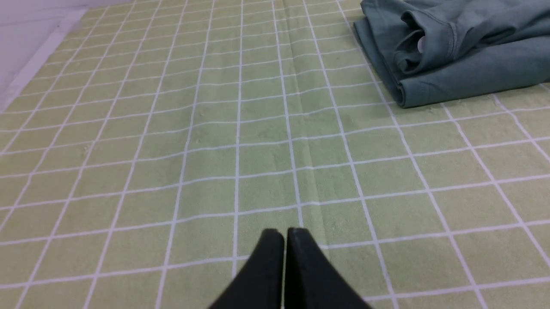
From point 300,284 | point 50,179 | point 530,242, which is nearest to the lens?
point 300,284

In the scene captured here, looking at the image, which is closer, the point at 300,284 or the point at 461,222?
the point at 300,284

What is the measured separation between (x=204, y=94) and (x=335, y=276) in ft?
1.183

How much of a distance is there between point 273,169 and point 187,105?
136 mm

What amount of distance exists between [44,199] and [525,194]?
381 mm

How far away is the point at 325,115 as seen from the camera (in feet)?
1.220

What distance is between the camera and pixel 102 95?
0.443m

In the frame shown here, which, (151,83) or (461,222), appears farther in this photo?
(151,83)

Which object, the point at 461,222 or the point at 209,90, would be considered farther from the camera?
the point at 209,90

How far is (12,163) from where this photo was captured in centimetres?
37.4

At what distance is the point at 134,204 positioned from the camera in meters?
0.315

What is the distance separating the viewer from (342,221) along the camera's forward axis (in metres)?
0.278

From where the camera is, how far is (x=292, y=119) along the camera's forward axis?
14.83 inches

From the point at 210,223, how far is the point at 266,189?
0.051 metres

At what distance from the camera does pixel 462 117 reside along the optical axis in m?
0.351

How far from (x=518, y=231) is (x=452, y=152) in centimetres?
8.1

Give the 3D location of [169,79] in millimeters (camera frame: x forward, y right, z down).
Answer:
(456, -126, -94)

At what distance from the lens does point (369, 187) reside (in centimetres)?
29.9

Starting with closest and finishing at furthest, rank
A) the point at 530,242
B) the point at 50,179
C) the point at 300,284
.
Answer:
the point at 300,284 < the point at 530,242 < the point at 50,179

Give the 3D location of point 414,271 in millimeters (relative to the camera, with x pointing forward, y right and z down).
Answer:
(244, 86, 70)

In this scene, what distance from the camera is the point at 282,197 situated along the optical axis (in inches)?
11.95

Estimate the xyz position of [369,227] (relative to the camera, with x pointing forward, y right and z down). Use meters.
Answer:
(0.271, 0.065, 0.048)

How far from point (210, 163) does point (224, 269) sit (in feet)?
0.345
